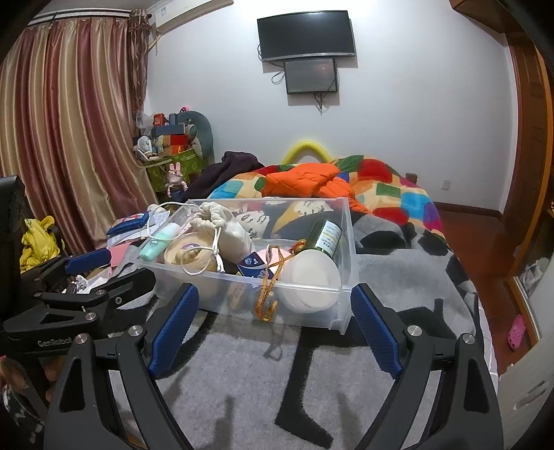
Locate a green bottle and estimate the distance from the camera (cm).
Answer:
(324, 237), 25.9 cm

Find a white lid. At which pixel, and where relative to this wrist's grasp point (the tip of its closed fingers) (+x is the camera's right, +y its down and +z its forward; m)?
(310,273), offset (0.036, 0.007, 0.079)

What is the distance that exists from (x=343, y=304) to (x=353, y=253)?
0.05 meters

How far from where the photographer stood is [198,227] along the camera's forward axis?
25.1cm

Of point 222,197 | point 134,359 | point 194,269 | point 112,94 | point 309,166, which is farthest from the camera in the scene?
point 112,94

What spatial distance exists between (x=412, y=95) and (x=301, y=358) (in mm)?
1874

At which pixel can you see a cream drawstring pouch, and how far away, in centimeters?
(225,228), 23.9 centimeters

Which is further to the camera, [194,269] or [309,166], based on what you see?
[309,166]

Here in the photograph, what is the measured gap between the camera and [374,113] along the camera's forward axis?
53.57 inches

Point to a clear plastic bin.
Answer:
[348,249]

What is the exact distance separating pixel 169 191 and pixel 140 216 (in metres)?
0.44

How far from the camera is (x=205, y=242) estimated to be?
247mm

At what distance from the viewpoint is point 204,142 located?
1.72m

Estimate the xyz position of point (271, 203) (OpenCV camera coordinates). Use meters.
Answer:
(-0.001, -0.038, 0.309)

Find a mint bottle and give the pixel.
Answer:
[158, 246]

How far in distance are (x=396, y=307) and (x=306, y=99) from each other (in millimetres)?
1690

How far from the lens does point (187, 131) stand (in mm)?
1653

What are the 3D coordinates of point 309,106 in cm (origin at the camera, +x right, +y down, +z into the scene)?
(29.2, -98.7, 148.9)

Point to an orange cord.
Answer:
(265,284)

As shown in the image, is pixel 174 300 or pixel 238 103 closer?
pixel 174 300

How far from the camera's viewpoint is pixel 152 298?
25.7 centimetres

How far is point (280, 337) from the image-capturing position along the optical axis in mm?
203

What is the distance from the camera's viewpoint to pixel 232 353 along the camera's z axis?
0.622 ft
